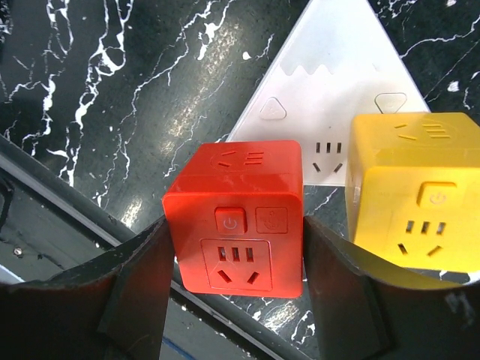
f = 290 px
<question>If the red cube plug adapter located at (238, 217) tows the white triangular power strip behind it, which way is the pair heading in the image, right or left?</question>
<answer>Left</answer>
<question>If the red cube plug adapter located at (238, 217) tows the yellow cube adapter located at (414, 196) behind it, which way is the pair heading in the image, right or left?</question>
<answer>Left</answer>
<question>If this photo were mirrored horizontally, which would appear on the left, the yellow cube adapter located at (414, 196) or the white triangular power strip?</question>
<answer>The yellow cube adapter</answer>
